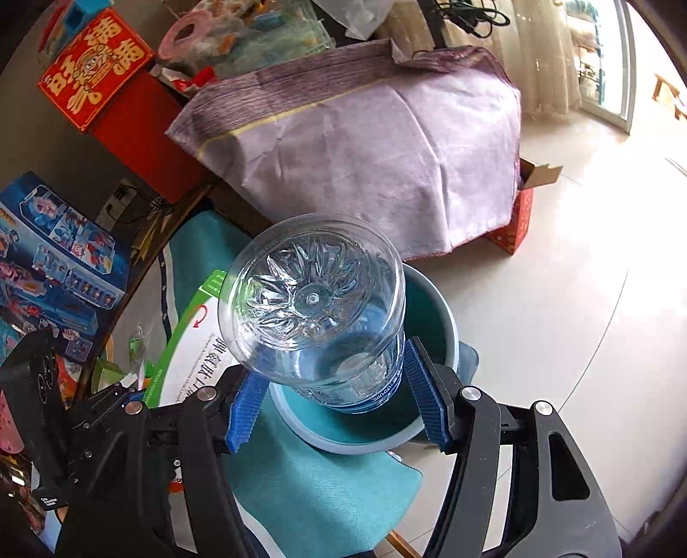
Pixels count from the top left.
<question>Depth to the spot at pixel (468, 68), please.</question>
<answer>34.0 centimeters</answer>
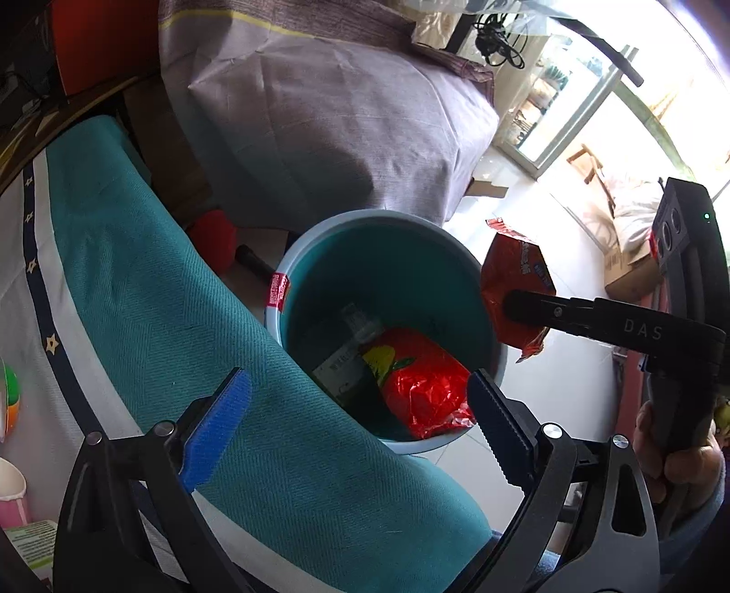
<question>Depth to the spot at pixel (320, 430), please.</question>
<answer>14.2 centimeters</answer>
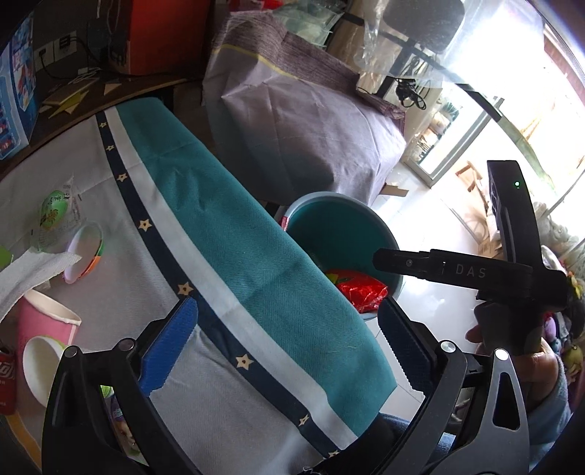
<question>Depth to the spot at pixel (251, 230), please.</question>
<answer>25.4 centimeters</answer>
